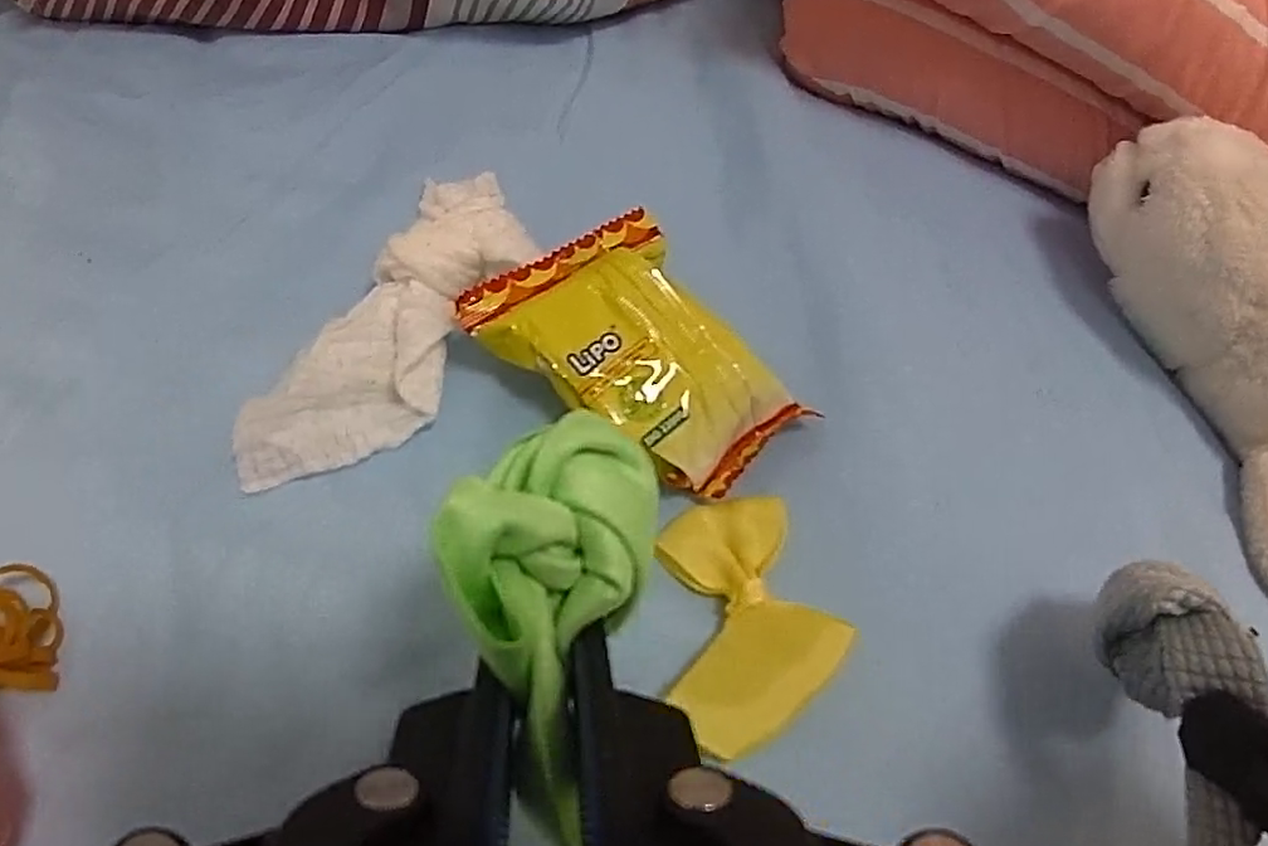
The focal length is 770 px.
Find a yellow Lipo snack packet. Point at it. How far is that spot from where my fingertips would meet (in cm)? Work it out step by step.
Where the fingertips would meet: pixel (544, 650), depth ~ 13.1 cm
Yellow Lipo snack packet: pixel (591, 315), depth ~ 20.0 cm
Forward = object depth - fingertip depth = 20.0 - 13.1 = 6.9 cm
Right of the fingertips ~ 1.2 cm
Down from the fingertips ~ -7.0 cm
Distance = sqrt(forward**2 + right**2 + down**2) = sqrt(6.9**2 + 1.2**2 + (-7.0)**2) = 9.9 cm
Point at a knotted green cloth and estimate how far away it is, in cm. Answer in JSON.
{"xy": [542, 548], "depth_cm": 10.8}
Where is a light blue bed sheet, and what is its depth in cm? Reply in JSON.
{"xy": [47, 247], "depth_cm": 24.0}
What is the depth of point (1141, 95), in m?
0.24
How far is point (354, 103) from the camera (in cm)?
30.5
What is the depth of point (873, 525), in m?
0.20
